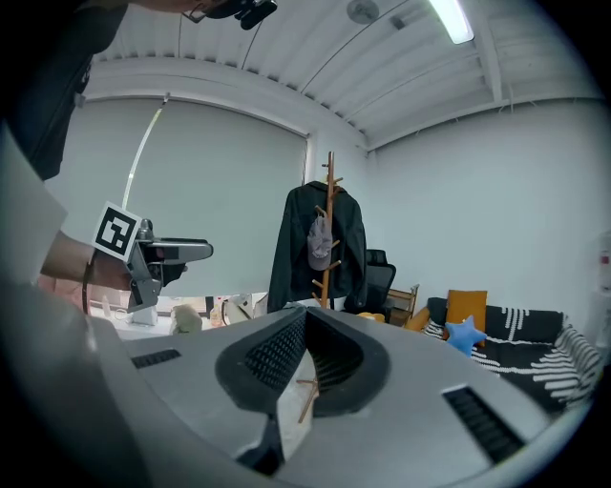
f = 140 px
depth reading for the spot at column 357, row 225 (cm) ... 84.2
camera depth of the spot at column 222, row 184 (cm) ... 123.5
the spot at column 247, row 264 z distance from camera (cm) ... 138.2
the spot at column 195, row 134 camera depth (cm) ... 102.7
